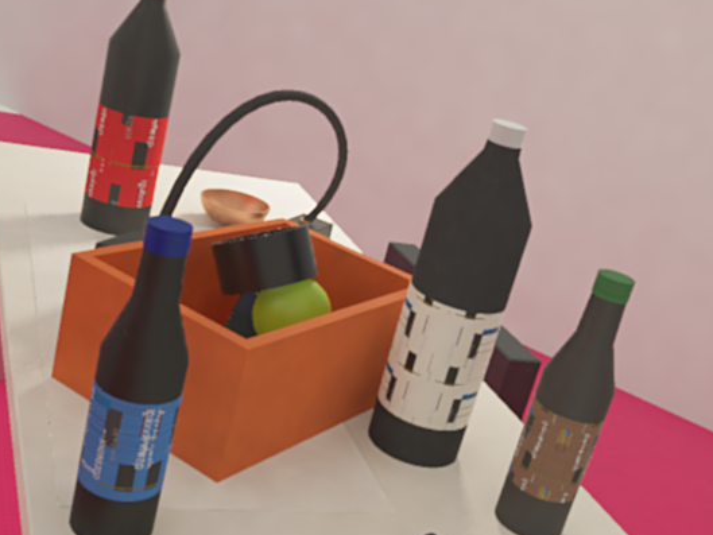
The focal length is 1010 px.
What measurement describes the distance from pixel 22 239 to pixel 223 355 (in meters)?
0.508

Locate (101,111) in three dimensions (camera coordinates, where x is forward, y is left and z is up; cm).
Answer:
(123.1, 31.1, 19.1)

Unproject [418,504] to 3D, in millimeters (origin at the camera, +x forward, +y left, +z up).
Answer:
(851, -52, -200)

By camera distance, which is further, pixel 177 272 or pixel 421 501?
pixel 421 501

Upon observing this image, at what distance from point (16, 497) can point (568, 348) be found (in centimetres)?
175.3

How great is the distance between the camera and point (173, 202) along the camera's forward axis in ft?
3.449

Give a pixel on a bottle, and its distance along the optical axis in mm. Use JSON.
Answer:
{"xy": [132, 117], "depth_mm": 1219}

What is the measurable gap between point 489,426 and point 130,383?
479mm

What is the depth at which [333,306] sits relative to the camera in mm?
1070

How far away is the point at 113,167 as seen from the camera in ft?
4.064

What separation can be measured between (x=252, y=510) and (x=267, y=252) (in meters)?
0.235

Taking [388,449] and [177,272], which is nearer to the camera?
[177,272]

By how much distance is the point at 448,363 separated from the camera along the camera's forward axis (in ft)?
2.882

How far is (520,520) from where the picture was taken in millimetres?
841

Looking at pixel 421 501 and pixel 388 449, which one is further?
pixel 388 449

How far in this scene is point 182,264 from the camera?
2.128 feet

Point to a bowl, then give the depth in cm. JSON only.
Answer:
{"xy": [233, 202], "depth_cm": 146.3}

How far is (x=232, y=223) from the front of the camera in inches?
54.55

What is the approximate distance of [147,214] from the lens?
1.290 metres
